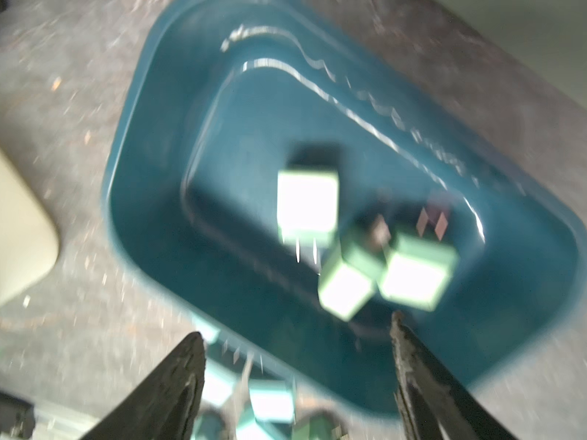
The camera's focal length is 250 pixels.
(1) Who's farther from the camera here, pixel <127, 48> or pixel <181, 46>?
Solution: pixel <127, 48>
(2) Who's farther from the camera here, pixel <350, 360> or pixel <157, 360>?
Solution: pixel <157, 360>
(3) Who's farther from the camera here, pixel <126, 420> or pixel <510, 256>?
Solution: pixel <510, 256>
(4) how far apart pixel <181, 46> and pixel <350, 360>
(Unit: m) Round it. Just the number.
Solution: 0.22
(5) So how far away from us is pixel <20, 100> in this picture, in m? Round it. Just the number.
Solution: 0.20
